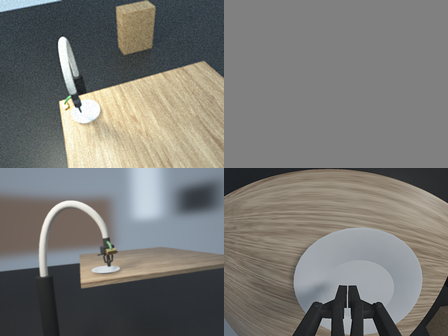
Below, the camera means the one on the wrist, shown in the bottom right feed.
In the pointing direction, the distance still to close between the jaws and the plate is 3.1 cm.
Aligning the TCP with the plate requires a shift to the right.
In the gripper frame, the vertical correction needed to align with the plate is 1.1 cm up.
